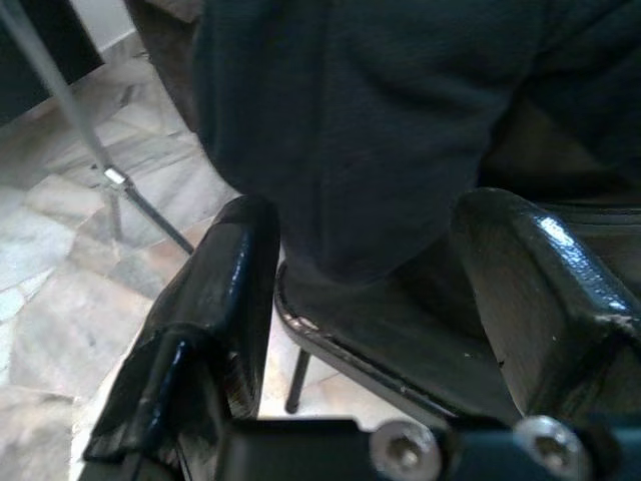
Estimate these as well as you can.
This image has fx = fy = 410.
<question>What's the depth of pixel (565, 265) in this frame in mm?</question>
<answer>62 mm.</answer>
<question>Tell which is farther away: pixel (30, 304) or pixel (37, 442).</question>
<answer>Pixel (30, 304).</answer>
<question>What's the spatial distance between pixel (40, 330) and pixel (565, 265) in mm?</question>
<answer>1156 mm.</answer>
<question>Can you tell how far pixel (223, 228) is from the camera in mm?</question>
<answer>73 mm.</answer>
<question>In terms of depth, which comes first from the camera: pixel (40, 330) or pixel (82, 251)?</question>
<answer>Pixel (40, 330).</answer>
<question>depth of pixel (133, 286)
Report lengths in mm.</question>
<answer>1000 mm.</answer>
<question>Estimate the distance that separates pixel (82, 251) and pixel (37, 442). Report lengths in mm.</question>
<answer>493 mm.</answer>
